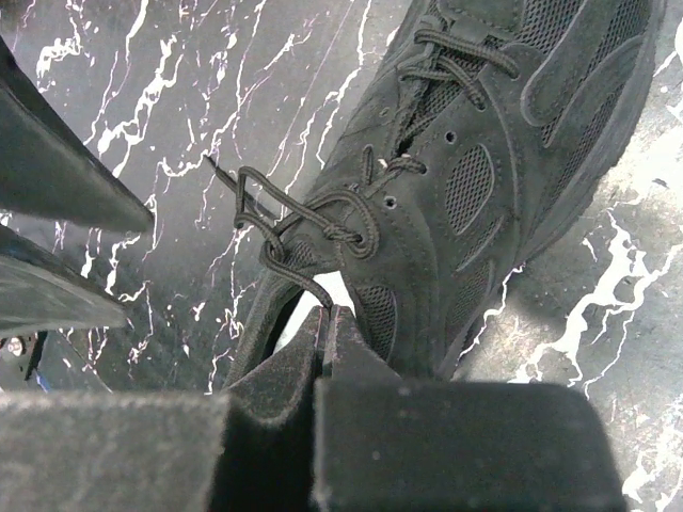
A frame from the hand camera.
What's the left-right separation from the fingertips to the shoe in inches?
2.1 inches to the right.
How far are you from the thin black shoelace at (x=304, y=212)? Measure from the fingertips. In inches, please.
It measures 1.6 inches.
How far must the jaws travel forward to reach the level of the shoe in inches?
Looks like 1.9 inches.
